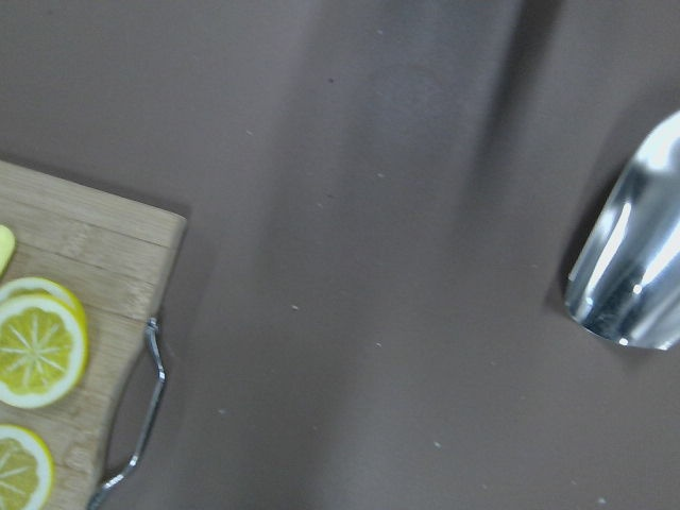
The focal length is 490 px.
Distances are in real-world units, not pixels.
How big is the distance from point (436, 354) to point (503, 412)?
5.2 centimetres

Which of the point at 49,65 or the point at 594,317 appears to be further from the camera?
the point at 49,65

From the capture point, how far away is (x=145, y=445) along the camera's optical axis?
292mm

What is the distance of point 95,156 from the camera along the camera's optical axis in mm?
305

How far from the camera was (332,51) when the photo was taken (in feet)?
1.016

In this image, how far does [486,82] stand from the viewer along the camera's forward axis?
30.8 centimetres

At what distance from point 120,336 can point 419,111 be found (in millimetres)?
223

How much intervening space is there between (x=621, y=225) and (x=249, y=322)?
221 mm

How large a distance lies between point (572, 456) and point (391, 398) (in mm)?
112

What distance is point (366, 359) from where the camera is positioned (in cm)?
29.6

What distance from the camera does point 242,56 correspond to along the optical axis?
30.9cm

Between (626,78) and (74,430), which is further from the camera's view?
(626,78)

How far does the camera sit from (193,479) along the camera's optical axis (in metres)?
0.291

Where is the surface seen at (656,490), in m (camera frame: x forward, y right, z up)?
(0.290, 0.187, -0.141)

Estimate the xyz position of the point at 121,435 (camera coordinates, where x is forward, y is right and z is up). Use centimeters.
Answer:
(29.1, -13.0, -10.8)

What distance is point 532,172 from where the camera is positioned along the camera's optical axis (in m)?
0.304

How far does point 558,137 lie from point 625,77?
59mm

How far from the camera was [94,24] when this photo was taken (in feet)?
1.021

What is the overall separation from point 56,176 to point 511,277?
278mm

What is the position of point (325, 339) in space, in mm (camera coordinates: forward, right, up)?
(297, -9, -52)
